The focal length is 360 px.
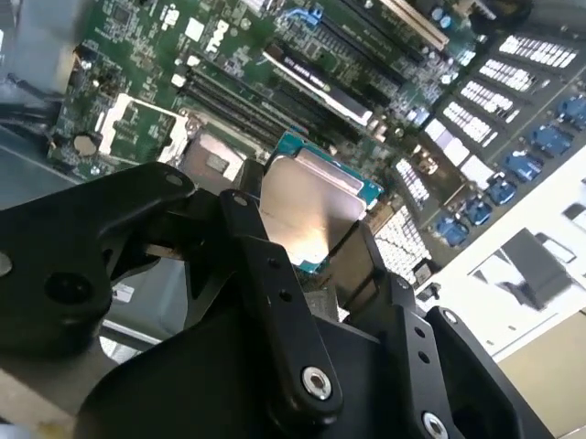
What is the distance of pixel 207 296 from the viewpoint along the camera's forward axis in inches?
3.72

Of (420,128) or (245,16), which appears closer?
(245,16)

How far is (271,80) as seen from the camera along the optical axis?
31.3 centimetres

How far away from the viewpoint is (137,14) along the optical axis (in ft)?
0.935

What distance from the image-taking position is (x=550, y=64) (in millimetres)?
228

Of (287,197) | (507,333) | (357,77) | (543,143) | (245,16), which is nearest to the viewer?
(287,197)

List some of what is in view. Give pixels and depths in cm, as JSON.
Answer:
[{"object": "cpu", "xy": [310, 213], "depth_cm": 14.2}]

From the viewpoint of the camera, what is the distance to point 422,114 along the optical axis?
0.329 m

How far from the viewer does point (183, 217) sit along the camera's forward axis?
3.92 inches

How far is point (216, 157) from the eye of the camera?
350 mm

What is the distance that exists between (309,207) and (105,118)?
0.235 metres

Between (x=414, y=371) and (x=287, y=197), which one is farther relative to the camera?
(x=287, y=197)

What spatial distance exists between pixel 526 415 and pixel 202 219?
0.094m

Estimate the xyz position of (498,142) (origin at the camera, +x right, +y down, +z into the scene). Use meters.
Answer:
(0.136, -0.051, 0.236)

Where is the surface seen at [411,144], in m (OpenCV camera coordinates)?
(0.110, -0.069, 0.334)

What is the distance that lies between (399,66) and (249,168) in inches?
8.98

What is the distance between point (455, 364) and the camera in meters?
0.100
